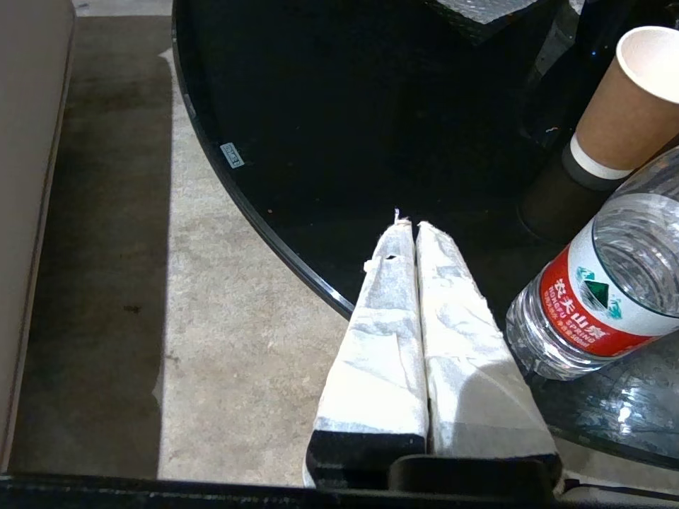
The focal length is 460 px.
For this image, determine the depth of the spot at pixel 6,238. No need to be exact. 55 centimeters.
Quick one: the spot at pixel 151,411 nearer the lens than the spot at pixel 656,76? No.
Which of these is closer to the viewer: the spot at pixel 242,106 or the spot at pixel 114,196? The spot at pixel 242,106.
